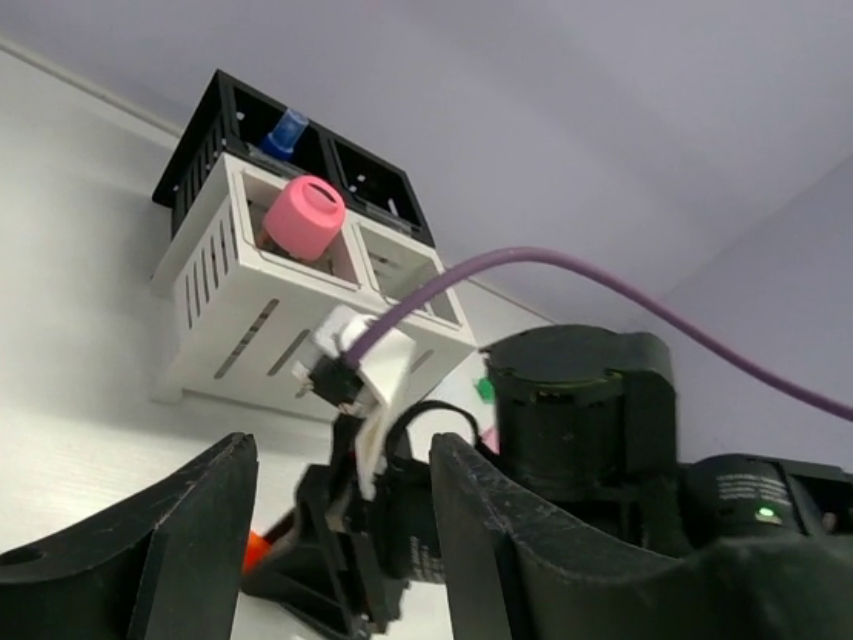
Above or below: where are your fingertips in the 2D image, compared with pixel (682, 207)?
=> below
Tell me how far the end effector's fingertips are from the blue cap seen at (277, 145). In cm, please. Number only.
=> 33.2
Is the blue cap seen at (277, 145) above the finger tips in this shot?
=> yes
